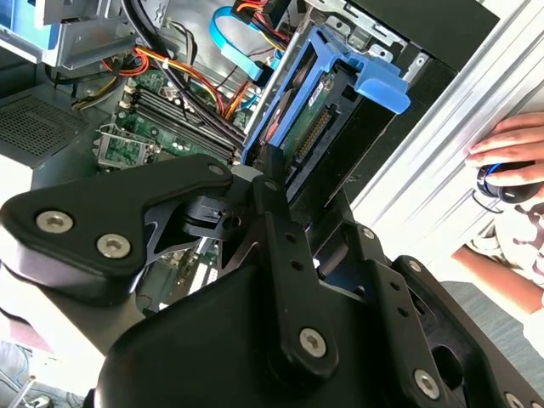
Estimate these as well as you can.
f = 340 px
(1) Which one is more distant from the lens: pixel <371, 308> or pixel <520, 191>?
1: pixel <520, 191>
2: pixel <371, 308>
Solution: 1
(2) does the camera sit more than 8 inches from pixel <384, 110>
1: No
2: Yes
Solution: 1
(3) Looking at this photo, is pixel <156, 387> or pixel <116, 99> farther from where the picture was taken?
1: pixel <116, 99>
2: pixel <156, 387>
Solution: 1
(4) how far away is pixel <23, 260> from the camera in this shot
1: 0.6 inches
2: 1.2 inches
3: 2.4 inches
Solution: 3
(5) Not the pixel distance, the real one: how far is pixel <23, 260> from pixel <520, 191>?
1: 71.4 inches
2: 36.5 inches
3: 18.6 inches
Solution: 3
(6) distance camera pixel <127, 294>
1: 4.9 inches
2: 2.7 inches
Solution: 2
